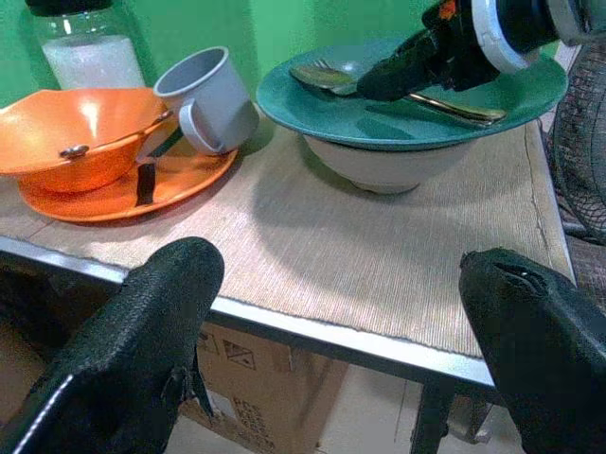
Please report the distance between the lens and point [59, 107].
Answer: It's 384 millimetres away.
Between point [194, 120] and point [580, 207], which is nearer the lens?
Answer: Point [194, 120].
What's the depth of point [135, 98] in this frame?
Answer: Approximately 391 millimetres.
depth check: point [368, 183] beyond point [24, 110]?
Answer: No.
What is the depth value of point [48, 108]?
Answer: Roughly 380 millimetres.
